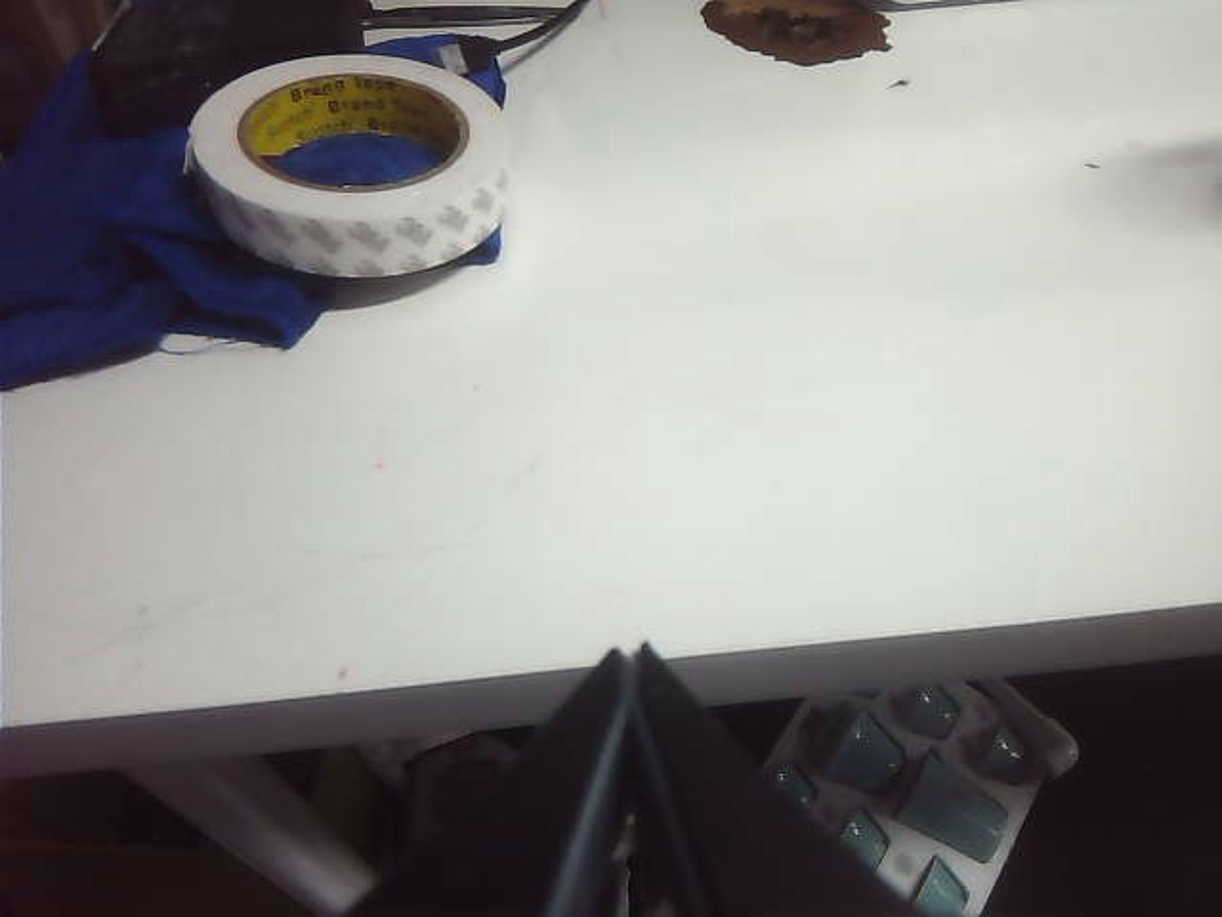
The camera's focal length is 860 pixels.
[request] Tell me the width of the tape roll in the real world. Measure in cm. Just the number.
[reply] 11.0
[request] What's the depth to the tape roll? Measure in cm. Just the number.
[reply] 30.9
